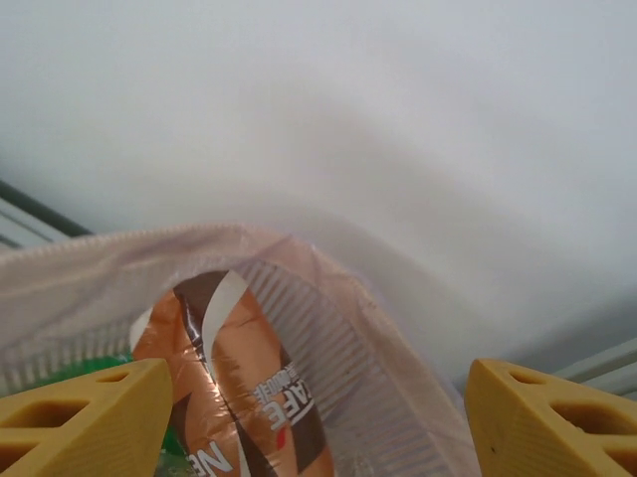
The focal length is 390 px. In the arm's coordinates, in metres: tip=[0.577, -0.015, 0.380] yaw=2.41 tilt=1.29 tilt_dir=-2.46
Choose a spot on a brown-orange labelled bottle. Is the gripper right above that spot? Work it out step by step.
Brown-orange labelled bottle: pixel (239, 389)
Spot straight below the gripper: (214, 466)
Gap right in the picture ≈ 0.002 m
Gap up in the picture ≈ 0.025 m
Picture right, in the arm's axes = (cos(yaw), sin(yaw)) = (cos(2.41), sin(2.41)) = (-0.744, 0.668)
Picture up, in the arm's axes = (-sin(yaw), cos(yaw)) = (-0.668, -0.744)
Move = gap right × picture right + gap up × picture up = 0.002 × (-0.744, 0.668) + 0.025 × (-0.668, -0.744) = (-0.018, -0.017) m
New position = tip + move = (0.577, -0.015) + (-0.018, -0.017) = (0.559, -0.032) m
Distance to move = √((-0.018)² + (-0.017)²) = 0.025 m
Lined up (within 0.02 m)? 0.025 ≥ 0.02, so no
